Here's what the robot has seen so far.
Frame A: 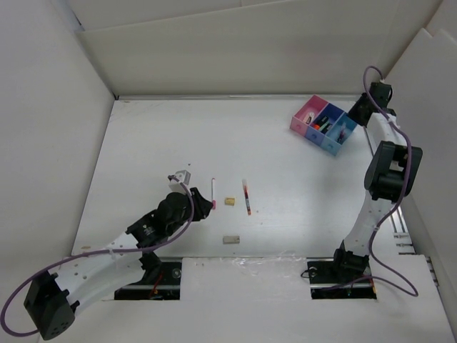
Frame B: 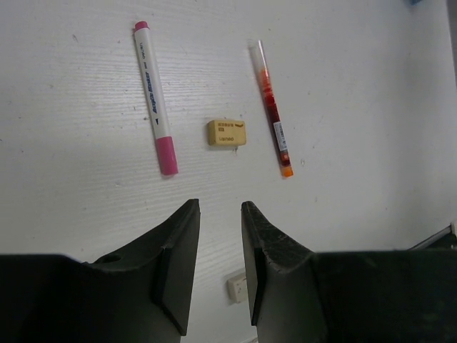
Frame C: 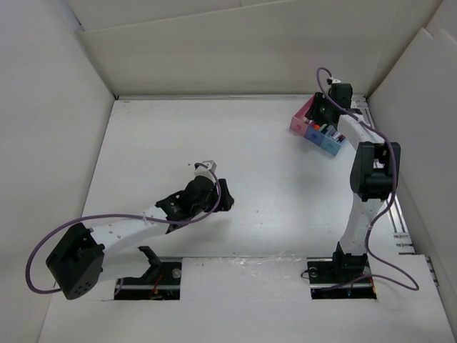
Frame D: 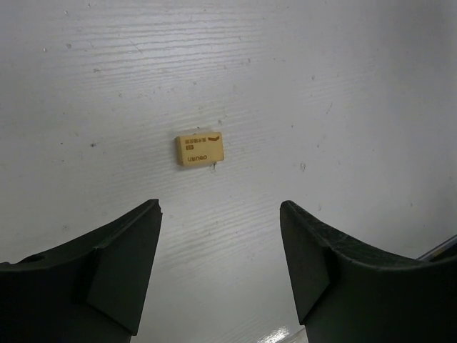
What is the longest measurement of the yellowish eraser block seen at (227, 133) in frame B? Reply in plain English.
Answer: Measured along its longest side, the yellowish eraser block seen at (227, 133) in frame B is about 4 centimetres.
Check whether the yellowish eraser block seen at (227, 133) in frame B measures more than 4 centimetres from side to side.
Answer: no
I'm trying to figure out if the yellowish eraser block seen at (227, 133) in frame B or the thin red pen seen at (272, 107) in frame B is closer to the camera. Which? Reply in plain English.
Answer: Of the thin red pen seen at (272, 107) in frame B and the yellowish eraser block seen at (227, 133) in frame B, the one nearer the lens is the yellowish eraser block.
